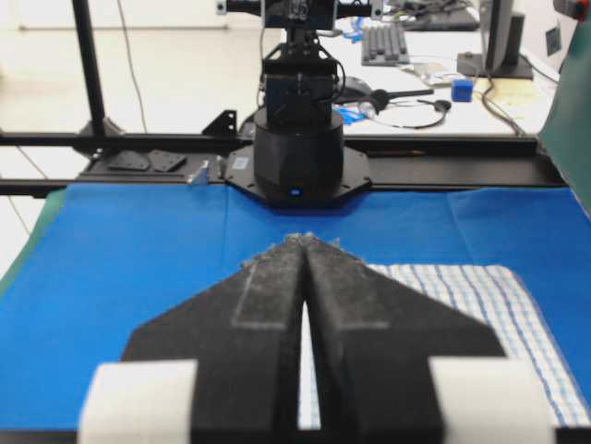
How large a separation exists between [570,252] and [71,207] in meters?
0.546

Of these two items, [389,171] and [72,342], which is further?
[389,171]

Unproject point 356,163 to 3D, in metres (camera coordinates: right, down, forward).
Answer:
(0.081, -0.084, 0.746)

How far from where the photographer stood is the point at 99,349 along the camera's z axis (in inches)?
19.51

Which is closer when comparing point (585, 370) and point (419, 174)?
point (585, 370)

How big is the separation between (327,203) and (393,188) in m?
0.103

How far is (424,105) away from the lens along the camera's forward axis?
105.4cm

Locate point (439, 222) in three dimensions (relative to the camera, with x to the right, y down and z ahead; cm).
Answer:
(16.3, -0.9, 66.5)

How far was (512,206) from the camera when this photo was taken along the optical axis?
694 millimetres

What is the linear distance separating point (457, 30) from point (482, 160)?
82.8 centimetres

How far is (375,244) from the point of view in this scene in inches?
24.59

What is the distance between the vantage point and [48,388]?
0.458m

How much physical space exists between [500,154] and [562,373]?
0.406 metres

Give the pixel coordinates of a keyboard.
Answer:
[383, 41]

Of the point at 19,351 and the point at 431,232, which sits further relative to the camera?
the point at 431,232

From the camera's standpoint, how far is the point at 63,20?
12.280 feet

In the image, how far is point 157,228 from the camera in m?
0.653

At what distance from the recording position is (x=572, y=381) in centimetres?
46.5
